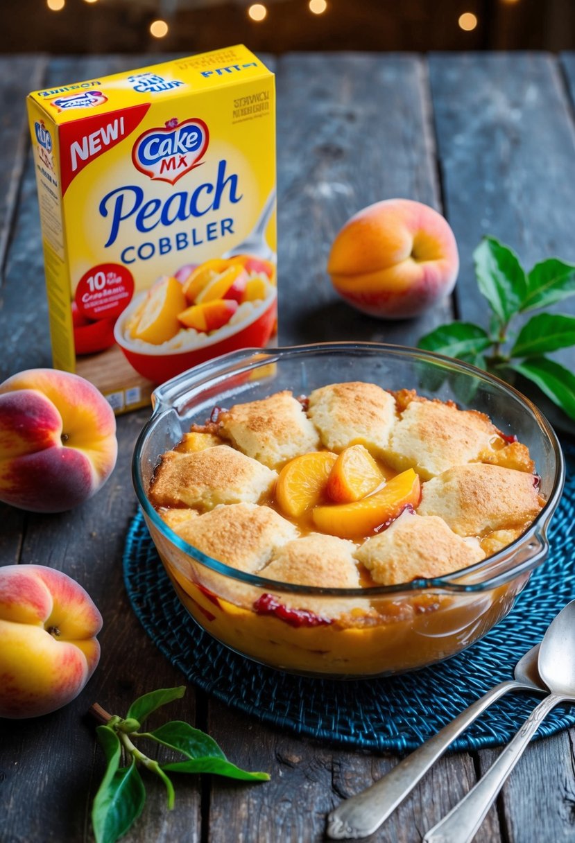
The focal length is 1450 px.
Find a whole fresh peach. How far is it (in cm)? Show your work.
Pixel: (395, 258)
Opposite edges: (329, 273), (456, 242)
Span in pixels = √((456 − 329)² + (273 − 242)²) = 131 px
Real span ≈ 8.5 cm
Distance = focal length × real span ÷ span in pixels = 1450 × 8.5 ÷ 131 = 94.1 cm
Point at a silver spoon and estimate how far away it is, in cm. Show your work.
Pixel: (419, 762)
Opposite edges: (332, 838), (538, 651)
Span in pixels = √((538 − 332)² + (838 − 651)²) = 278 px
Real span ≈ 12.8 cm
Distance = focal length × real span ÷ span in pixels = 1450 × 12.8 ÷ 278 = 66.8 cm
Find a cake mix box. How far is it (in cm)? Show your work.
Pixel: (157, 218)
Opposite edges: (132, 407), (177, 61)
Span in pixels = √((177 − 132)² + (407 − 61)²) = 349 px
Real span ≈ 20.5 cm
Distance = focal length × real span ÷ span in pixels = 1450 × 20.5 ÷ 349 = 85.2 cm
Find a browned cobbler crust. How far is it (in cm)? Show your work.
Pixel: (399, 441)
Opposite edges: (149, 492), (544, 502)
Span in pixels = √((544 − 149)² + (502 − 492)²) = 395 px
Real span ≈ 20.6 cm
Distance = focal length × real span ÷ span in pixels = 1450 × 20.6 ÷ 395 = 75.6 cm
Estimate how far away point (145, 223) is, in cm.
85.3
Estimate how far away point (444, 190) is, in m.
1.098
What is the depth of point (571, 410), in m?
0.868
